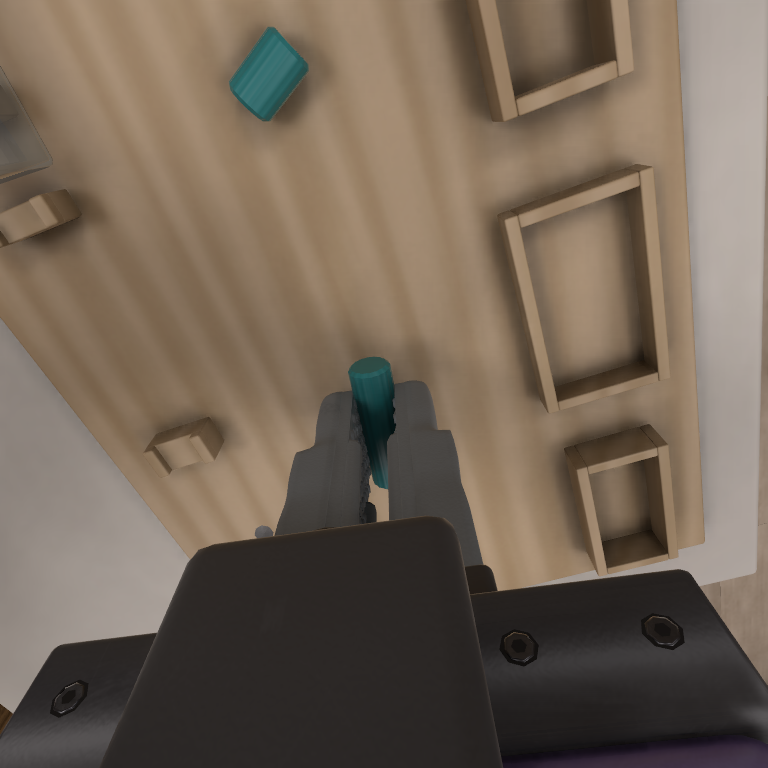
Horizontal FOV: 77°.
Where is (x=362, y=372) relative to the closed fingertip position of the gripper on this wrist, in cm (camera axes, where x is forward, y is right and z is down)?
(-1.6, -0.5, -1.6)

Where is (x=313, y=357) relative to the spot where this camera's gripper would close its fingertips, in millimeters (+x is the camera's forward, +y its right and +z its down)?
(12, -24, -22)

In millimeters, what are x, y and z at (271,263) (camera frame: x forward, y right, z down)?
(154, -36, -38)

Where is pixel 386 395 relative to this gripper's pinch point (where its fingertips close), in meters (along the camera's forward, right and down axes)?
(-0.013, 0.002, -0.009)

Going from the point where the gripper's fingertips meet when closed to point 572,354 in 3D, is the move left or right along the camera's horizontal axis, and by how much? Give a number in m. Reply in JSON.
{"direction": "right", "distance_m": 0.067}

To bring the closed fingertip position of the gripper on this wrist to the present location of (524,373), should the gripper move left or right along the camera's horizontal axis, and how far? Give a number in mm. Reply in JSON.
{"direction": "right", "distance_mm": 51}

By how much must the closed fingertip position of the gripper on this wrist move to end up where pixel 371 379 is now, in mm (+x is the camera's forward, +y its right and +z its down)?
(-18, -3, -14)

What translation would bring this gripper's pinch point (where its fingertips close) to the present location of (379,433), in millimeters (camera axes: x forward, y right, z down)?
(-8, 0, 3)

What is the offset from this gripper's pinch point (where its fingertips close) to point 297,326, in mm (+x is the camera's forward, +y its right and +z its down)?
(6, -28, -32)

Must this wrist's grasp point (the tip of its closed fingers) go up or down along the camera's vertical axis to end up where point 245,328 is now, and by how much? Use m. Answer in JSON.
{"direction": "up", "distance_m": 0.031}

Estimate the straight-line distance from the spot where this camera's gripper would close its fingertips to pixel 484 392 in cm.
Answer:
4.4

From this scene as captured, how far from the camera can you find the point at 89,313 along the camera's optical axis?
6.33 inches

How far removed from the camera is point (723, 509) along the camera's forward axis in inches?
8.56

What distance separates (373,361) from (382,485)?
0.043 metres

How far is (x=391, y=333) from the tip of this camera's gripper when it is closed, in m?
0.031

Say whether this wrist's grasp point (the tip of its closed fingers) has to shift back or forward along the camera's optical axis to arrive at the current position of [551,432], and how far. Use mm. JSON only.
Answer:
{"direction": "forward", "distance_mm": 29}

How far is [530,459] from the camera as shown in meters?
0.192

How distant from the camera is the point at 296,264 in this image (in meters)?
0.154
